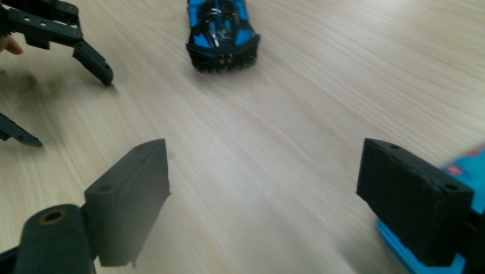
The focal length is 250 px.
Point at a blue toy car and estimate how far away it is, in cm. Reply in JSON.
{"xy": [222, 31], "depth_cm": 23.6}
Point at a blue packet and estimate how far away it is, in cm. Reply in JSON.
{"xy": [475, 178], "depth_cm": 12.7}
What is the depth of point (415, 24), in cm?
27.4
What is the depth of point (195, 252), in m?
0.154
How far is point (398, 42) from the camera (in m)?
0.257
